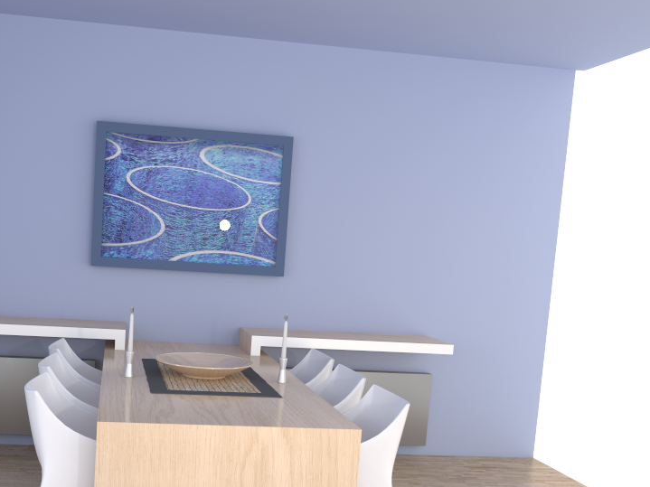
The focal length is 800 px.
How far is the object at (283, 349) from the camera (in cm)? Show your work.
Edges: (285, 314), (281, 383)
Real size ≈ 34.5 cm
Size in the image = √((285 − 281)² + (383 − 314)²) = 69 px
Distance from the camera = focal length × real size ÷ size in the image = 800 × 34.5 ÷ 69 = 400.0 cm
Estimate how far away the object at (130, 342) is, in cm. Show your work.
Edges: (132, 306), (128, 377)
Real size ≈ 34.5 cm
Size in the image = √((132 − 128)² + (377 − 306)²) = 71 px
Distance from the camera = focal length × real size ÷ size in the image = 800 × 34.5 ÷ 71 = 388.7 cm
